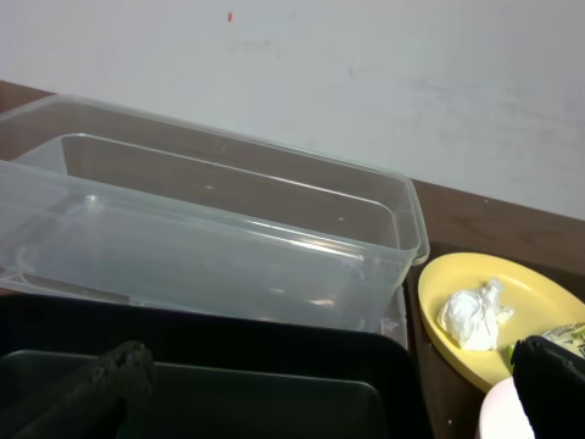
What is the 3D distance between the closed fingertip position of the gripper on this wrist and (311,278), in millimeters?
181

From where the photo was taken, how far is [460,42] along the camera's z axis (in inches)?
19.25

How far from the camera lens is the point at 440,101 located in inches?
20.81

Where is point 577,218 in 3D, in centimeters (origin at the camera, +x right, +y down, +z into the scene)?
(44.4, -0.1, 57.3)

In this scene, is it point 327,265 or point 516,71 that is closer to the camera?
point 327,265

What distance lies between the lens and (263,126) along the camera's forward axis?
0.593m

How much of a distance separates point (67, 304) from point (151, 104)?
0.422 metres

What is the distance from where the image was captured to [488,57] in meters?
0.491

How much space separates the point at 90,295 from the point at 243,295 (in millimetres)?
115

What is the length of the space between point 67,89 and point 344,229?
496mm

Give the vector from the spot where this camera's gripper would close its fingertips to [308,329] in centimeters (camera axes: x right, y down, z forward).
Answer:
(0.3, 4.0, 17.0)

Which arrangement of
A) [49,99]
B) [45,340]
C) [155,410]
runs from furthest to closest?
1. [49,99]
2. [45,340]
3. [155,410]

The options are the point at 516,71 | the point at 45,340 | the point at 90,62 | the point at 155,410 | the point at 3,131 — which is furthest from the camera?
the point at 90,62

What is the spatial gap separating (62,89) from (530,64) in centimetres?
66.5

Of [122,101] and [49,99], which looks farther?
[122,101]

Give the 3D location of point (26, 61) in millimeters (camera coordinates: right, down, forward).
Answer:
(-384, -229, 611)

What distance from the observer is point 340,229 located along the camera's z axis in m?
0.380

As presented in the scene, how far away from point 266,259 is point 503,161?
1.464ft

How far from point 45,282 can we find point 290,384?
198 millimetres

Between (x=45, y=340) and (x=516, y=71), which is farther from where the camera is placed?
(x=516, y=71)

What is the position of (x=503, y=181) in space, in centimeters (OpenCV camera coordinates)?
(31.9, -5.8, 56.7)

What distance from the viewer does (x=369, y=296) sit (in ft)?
0.906

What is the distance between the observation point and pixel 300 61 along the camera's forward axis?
0.539 meters

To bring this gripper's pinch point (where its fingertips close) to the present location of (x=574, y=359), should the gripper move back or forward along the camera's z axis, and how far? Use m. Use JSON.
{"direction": "back", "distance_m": 0.022}

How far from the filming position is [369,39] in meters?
0.508

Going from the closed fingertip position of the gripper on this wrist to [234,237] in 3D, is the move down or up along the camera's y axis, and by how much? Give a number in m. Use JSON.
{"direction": "up", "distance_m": 0.022}

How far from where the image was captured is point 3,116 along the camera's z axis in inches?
12.02
